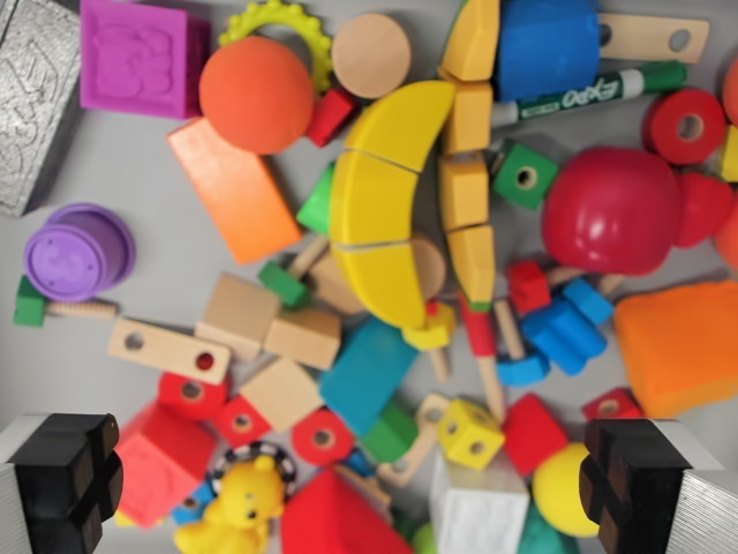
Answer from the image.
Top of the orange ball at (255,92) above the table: 71 millimetres
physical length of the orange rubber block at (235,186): 90 millimetres
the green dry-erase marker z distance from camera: 357 millimetres
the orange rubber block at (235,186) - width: 46 millimetres
